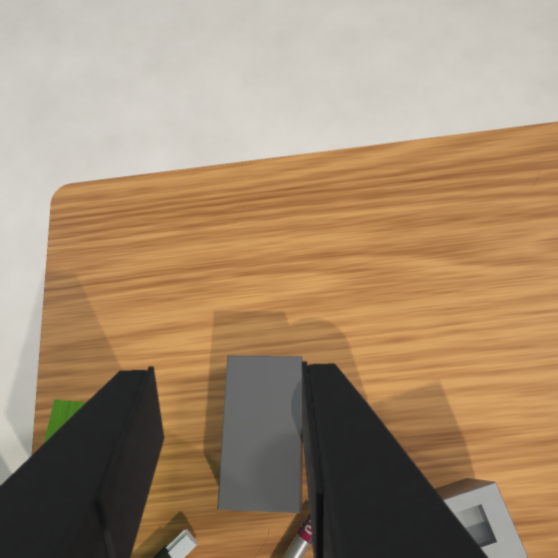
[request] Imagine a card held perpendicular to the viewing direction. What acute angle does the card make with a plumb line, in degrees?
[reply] 70°.
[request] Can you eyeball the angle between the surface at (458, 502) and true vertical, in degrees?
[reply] 90°.
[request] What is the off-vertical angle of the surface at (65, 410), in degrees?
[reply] 90°.
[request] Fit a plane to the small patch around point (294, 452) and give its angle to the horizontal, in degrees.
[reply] 1°.
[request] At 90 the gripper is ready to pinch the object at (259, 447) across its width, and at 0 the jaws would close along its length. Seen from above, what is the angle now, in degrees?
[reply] 86°.
